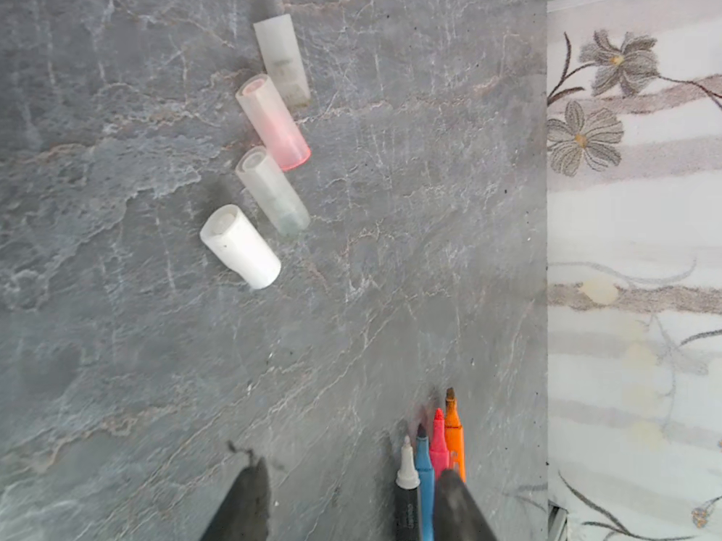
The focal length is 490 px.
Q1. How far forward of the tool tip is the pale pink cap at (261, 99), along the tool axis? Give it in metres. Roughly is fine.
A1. 0.12 m

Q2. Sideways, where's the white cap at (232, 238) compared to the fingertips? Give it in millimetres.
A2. Left 41 mm

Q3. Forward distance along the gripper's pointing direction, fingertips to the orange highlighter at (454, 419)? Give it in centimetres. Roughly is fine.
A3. 19 cm

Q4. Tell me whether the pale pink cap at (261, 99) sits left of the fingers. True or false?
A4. True

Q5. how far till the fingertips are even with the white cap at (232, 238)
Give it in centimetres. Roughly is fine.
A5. 9 cm

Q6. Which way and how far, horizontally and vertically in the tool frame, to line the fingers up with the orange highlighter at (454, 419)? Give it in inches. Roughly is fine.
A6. Right 3 in, then down 8 in

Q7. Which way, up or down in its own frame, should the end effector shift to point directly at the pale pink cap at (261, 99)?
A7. Up

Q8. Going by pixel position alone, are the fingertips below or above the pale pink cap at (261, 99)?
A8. Below

